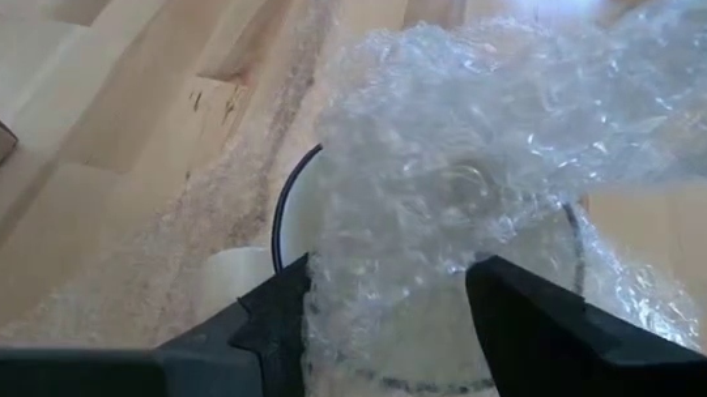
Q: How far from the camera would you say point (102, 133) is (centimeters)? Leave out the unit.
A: 26.1
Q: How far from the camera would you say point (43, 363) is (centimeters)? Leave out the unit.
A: 3.7
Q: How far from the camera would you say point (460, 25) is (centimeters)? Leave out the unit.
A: 31.9
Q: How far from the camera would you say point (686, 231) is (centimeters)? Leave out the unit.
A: 23.6
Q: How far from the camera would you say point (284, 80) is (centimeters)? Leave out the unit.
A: 28.6
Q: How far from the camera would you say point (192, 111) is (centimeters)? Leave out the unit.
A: 27.1
